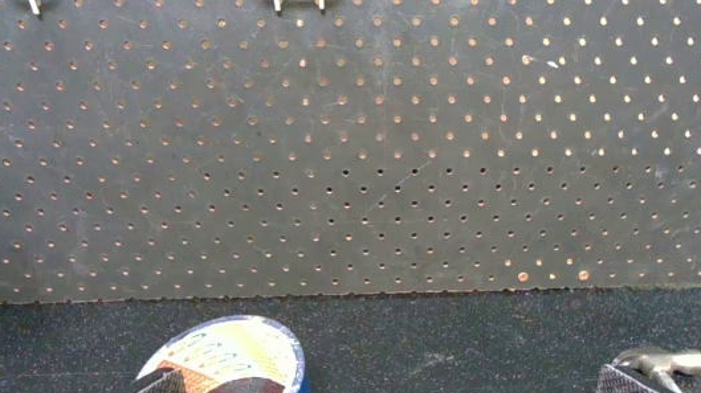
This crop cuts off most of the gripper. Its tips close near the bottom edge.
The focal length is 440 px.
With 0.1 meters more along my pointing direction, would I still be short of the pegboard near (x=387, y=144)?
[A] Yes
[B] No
A
